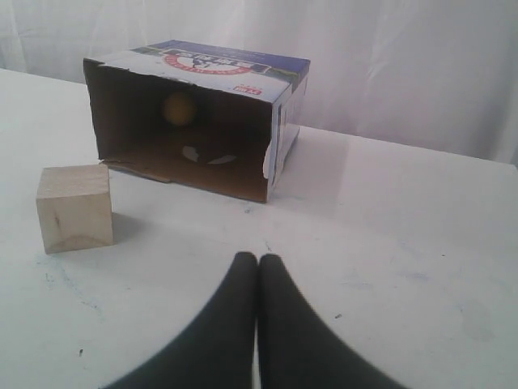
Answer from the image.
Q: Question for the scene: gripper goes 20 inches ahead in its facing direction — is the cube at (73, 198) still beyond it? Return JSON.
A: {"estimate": false}
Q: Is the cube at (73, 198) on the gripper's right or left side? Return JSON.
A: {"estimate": "left"}
